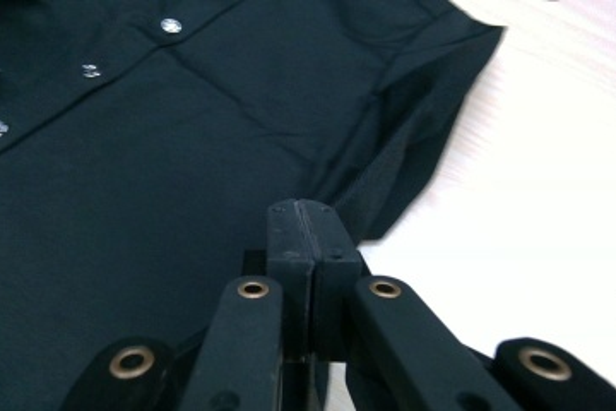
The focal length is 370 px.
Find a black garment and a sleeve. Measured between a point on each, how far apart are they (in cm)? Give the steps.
Black garment: pixel (84, 218), depth ≈ 18.7 cm
Sleeve: pixel (435, 69), depth ≈ 25.4 cm
Difference across the image ≈ 23.1 cm
Depth difference = 25.4 − 18.7 = 6.7 cm
Total distance = √(difference across the image² + depth difference²) = √(23.1² + 6.7²) = 24.1 cm
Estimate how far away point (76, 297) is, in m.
0.169
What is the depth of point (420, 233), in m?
0.197
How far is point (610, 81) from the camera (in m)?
0.271
